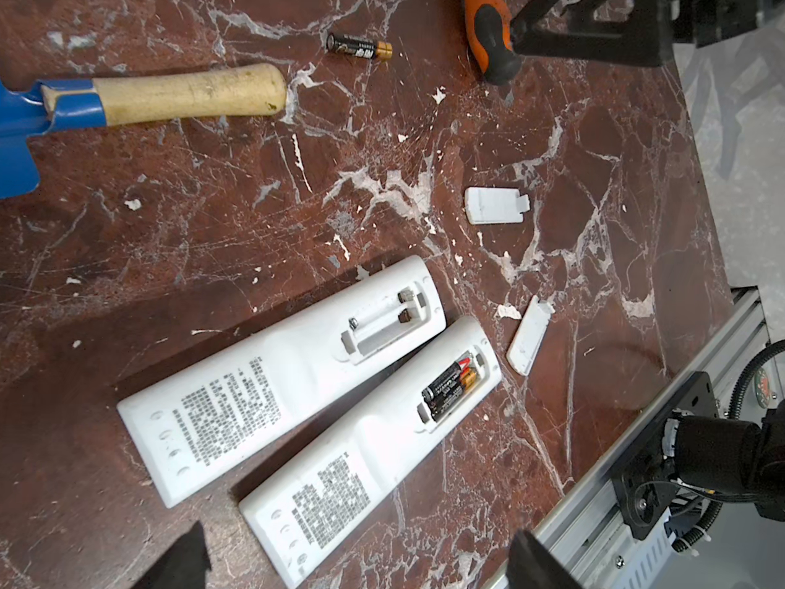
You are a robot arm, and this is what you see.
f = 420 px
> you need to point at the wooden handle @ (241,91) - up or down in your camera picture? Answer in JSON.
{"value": "up"}
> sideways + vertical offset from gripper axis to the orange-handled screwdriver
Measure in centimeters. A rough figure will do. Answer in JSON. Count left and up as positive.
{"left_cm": -10, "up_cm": 13}
